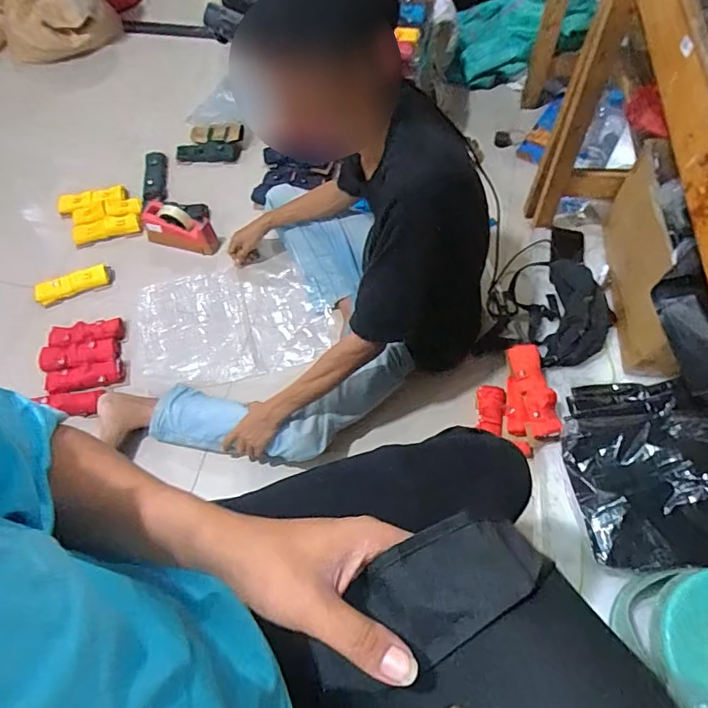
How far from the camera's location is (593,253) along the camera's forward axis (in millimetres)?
1229

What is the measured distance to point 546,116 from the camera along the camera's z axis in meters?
1.535

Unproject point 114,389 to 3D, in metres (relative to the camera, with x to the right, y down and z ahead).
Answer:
(-0.553, 0.082, 1.165)

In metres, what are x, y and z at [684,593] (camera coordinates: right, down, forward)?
(0.482, 0.349, 0.738)

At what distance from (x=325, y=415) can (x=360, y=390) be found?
0.298ft

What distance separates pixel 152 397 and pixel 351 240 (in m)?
0.599

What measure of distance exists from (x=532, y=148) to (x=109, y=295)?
126.6cm

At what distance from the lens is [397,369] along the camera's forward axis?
1055 millimetres

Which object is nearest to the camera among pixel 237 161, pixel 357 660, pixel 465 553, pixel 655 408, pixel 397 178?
pixel 357 660

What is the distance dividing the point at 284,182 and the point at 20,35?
1.090 m

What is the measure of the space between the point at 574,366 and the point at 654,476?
0.912 ft

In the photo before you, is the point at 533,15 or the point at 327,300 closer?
the point at 327,300

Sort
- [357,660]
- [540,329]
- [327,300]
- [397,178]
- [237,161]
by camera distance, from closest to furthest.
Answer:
[357,660] → [397,178] → [540,329] → [327,300] → [237,161]

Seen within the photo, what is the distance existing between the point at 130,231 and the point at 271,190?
1.300 feet

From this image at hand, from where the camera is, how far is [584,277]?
111.8 centimetres

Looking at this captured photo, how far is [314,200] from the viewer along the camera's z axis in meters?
1.231

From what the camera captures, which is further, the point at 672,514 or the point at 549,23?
the point at 549,23

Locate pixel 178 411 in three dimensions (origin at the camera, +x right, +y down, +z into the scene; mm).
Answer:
(-373, 122, 1076)

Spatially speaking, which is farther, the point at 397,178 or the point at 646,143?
the point at 646,143

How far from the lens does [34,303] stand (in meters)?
1.293

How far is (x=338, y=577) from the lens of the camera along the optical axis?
11.71 inches

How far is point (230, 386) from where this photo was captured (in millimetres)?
1171

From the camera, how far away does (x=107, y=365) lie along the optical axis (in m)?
1.192
